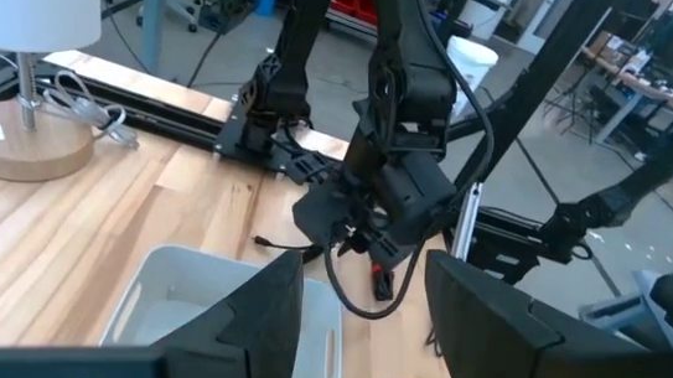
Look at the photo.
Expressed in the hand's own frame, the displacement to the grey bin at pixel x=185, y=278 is 16 cm left, 16 cm down and 27 cm forward.
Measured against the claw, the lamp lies left.
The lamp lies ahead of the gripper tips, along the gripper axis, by 32 cm.
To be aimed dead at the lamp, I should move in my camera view up.
